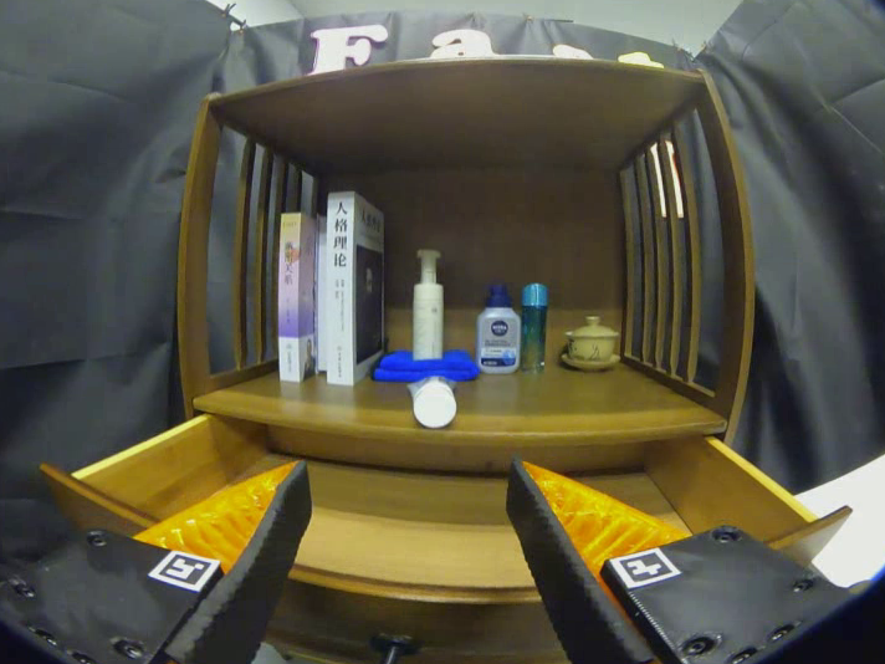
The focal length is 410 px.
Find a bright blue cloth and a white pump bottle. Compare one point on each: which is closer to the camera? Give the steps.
Bright blue cloth: pixel (397, 368), depth ≈ 51.2 cm
White pump bottle: pixel (430, 294), depth ≈ 56.8 cm
Compare the depths: 51.2 < 56.8
Answer: bright blue cloth
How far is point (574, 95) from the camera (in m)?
0.374
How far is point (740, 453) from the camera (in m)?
0.791
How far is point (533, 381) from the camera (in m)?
0.503
